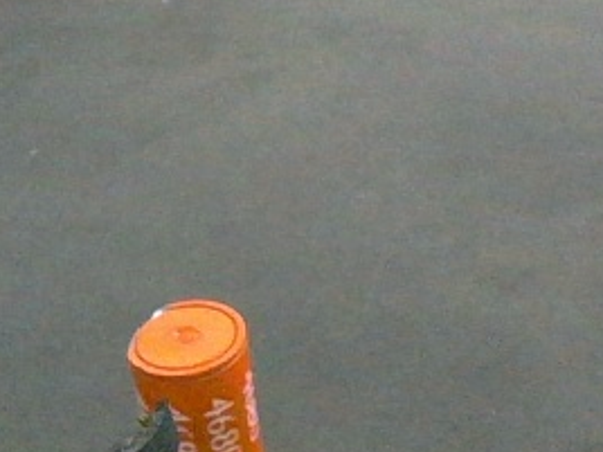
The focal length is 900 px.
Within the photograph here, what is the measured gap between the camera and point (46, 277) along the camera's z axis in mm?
550

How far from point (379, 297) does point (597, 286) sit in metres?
0.127

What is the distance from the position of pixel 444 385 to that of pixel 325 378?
0.059 m

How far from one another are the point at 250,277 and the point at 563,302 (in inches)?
7.14

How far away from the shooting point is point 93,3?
3.474 feet

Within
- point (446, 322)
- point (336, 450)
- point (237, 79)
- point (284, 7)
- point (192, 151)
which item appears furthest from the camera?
point (284, 7)

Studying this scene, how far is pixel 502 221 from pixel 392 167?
109 millimetres

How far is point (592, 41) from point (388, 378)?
58.6 cm

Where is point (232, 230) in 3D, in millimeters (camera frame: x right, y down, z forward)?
(-43, 3, 590)

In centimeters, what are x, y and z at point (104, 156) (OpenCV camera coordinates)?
(-14.4, -5.1, 70.1)

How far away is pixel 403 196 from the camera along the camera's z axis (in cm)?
61.9

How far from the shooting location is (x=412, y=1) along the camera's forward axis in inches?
40.80

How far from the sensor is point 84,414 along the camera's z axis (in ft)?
1.441

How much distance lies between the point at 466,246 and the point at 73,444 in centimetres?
26.0

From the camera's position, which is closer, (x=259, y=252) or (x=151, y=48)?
(x=259, y=252)

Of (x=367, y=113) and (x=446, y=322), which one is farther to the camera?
(x=367, y=113)

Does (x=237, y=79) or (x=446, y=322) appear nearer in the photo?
(x=446, y=322)

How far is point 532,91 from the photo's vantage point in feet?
2.591

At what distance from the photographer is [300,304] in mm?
510

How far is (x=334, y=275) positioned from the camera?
53.5cm

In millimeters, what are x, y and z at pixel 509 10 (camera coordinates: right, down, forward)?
(233, -243, 1002)

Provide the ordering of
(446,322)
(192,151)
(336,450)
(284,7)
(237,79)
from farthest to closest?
(284,7) → (237,79) → (192,151) → (446,322) → (336,450)

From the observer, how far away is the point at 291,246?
1.864 feet
